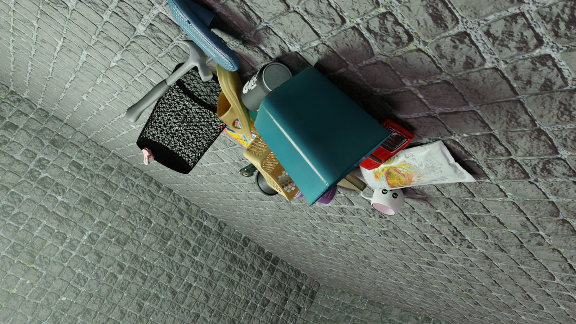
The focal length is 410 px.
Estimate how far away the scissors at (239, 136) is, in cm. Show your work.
Edges: (224, 130), (254, 130)
Physical size parallel to the image plane ≈ 9.1 cm
Size in pixels = 254 - 224 = 30 px
Distance from the camera = focal length * physical size / size in pixels = 410 * 9.1 / 30 = 124.4 cm
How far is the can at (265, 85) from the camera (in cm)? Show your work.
Edges: (244, 105), (284, 65)
Physical size parallel to the image plane ≈ 13.1 cm
Size in pixels = sqrt((284 - 244)^2 + (105 - 65)^2) = 57 px
Distance from the camera = focal length * physical size / size in pixels = 410 * 13.1 / 57 = 94.2 cm
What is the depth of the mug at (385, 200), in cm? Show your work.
Edges: (360, 195), (403, 194)
Physical size parallel to the image plane ≈ 12.4 cm
Size in pixels = sqrt((403 - 360)^2 + (195 - 194)^2) = 43 px
Distance from the camera = focal length * physical size / size in pixels = 410 * 12.4 / 43 = 118.2 cm
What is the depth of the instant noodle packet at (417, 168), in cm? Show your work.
Edges: (361, 172), (458, 163)
Physical size parallel to the image plane ≈ 24.1 cm
Size in pixels = sqrt((458 - 361)^2 + (172 - 163)^2) = 97 px
Distance from the camera = focal length * physical size / size in pixels = 410 * 24.1 / 97 = 101.9 cm
